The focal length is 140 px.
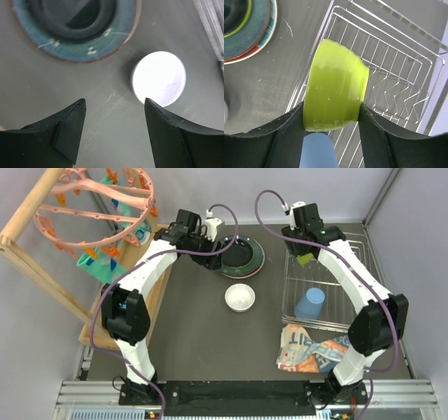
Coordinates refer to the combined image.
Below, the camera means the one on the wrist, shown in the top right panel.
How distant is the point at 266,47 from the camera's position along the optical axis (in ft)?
0.972

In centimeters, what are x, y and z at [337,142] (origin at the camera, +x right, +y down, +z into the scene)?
(0.3, 15.4, 37.0)

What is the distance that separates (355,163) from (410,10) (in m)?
0.459

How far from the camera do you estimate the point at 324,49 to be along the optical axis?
12.6cm

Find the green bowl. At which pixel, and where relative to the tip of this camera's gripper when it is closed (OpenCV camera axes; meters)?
[336,88], offset (0.004, -0.018, -0.029)

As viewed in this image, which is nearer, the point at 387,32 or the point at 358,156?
the point at 387,32

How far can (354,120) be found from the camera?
13.4 cm

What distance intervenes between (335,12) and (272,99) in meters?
0.251

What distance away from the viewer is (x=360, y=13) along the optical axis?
13.33 inches

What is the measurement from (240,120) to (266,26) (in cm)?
21.1

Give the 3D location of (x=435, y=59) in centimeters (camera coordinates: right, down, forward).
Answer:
(30.2, -7.9, 41.3)

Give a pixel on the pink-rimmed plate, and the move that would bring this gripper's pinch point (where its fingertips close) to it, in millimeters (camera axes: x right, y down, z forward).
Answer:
(253, 51), offset (-158, -85, 116)

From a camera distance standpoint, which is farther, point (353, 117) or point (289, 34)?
point (289, 34)

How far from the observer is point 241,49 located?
0.834ft

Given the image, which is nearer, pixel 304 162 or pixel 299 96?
pixel 304 162

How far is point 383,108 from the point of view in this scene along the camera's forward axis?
38.9 centimetres

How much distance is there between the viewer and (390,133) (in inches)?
2.63

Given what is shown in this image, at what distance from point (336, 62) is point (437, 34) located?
17.33 inches
